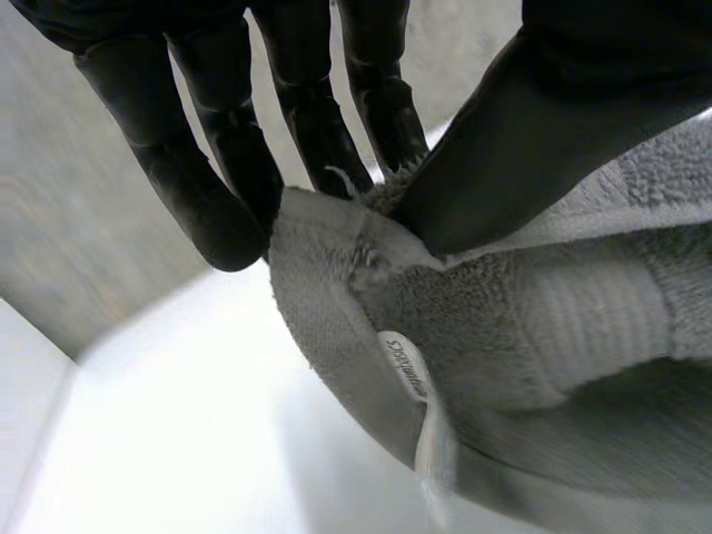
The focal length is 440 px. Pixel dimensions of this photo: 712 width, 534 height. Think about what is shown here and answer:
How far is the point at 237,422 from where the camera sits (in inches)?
13.26

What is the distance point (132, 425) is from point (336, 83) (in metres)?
0.499

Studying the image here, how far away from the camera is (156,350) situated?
0.512 meters

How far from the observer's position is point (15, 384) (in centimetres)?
48.5

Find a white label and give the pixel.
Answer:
(407, 367)

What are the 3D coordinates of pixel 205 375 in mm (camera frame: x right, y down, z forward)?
(-145, 100, 415)

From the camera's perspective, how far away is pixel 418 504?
0.729ft

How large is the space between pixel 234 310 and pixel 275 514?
0.275 metres

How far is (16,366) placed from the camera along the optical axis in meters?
0.504

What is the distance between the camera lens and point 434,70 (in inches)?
26.15

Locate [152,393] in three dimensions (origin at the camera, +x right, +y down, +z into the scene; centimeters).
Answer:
(-20.5, 12.3, 43.6)

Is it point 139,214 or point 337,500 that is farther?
point 139,214

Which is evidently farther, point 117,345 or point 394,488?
point 117,345

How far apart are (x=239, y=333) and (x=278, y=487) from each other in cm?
20.5

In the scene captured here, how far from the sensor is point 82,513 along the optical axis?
0.344 metres

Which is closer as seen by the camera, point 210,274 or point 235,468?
point 235,468

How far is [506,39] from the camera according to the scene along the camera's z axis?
68.8 centimetres

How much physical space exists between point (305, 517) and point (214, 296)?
1.200 ft
